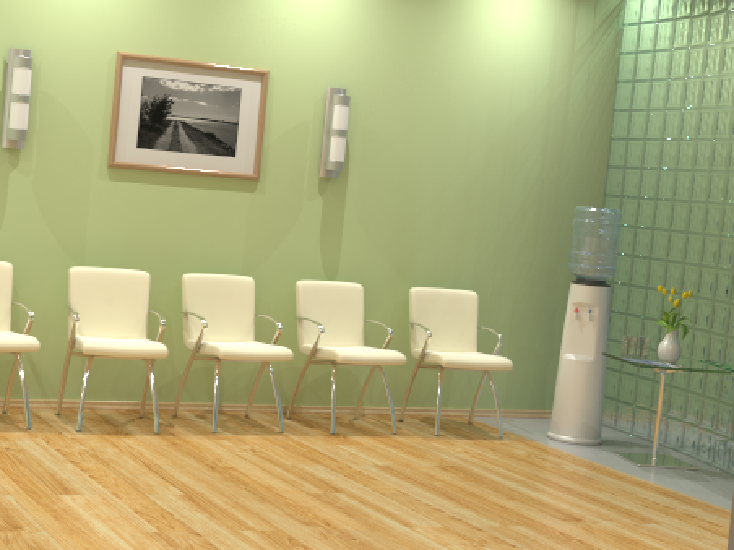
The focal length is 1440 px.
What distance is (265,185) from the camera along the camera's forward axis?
29.9 feet

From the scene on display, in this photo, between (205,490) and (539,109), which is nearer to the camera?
(205,490)

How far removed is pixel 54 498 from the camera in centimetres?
630

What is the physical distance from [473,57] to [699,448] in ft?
9.64

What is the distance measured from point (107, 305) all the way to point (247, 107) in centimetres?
156

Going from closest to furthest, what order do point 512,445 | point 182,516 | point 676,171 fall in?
point 182,516
point 512,445
point 676,171

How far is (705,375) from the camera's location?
9078 millimetres

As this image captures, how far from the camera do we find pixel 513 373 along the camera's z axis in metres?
10.1

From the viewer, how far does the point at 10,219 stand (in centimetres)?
838

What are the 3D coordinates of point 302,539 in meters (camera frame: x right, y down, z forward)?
(-0.27, 1.11, 6.05)

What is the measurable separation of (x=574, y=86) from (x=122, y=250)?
11.3 feet

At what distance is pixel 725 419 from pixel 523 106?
2.55 m

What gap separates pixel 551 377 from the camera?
10.3 m

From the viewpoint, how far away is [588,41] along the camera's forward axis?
399 inches

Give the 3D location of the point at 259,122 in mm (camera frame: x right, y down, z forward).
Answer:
(-682, -962, 9040)

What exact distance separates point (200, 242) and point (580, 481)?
108 inches

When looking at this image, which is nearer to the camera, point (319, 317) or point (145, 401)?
point (145, 401)

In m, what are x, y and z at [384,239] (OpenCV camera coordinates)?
(0.11, -0.24, 9.54)

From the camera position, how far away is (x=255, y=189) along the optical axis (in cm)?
908

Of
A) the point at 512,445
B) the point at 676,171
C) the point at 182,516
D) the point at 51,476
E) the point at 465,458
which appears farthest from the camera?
the point at 676,171

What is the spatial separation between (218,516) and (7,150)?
3.09 m

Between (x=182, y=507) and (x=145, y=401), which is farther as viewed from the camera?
(x=145, y=401)

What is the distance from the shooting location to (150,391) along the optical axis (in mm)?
8892
